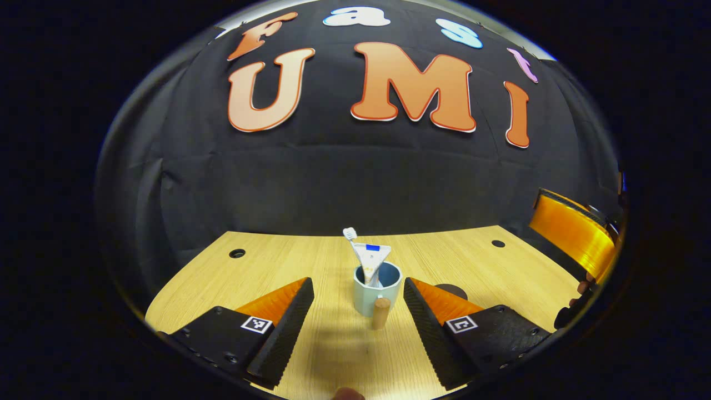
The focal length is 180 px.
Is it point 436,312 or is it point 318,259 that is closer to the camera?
point 436,312

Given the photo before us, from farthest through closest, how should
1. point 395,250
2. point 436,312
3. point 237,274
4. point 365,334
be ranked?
point 395,250
point 237,274
point 365,334
point 436,312

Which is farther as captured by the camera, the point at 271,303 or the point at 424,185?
the point at 424,185

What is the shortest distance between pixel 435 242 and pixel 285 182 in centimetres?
54.5

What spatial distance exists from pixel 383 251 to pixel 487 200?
1.886 feet

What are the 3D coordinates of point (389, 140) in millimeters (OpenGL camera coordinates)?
(95, 201, -462)

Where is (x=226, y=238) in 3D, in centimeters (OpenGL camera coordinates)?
(-50.8, -15.7, -55.5)

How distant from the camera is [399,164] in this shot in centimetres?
49.2

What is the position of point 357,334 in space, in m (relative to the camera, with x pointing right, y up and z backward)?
(0.005, -0.280, -0.248)

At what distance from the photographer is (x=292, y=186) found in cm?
51.5

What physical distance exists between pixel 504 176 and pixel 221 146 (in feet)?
3.449

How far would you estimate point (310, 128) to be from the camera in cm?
44.6

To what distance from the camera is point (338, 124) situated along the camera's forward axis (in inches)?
17.42

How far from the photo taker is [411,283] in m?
0.131

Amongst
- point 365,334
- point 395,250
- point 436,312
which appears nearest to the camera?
point 436,312

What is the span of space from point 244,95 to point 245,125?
0.128m

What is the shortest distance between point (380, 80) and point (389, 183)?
0.348m

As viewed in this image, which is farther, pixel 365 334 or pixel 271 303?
pixel 365 334

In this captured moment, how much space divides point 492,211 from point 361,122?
633 millimetres

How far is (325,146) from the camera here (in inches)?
18.44

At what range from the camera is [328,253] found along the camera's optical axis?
526 millimetres

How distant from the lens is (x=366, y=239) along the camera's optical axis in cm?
59.0

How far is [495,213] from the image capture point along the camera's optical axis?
574mm
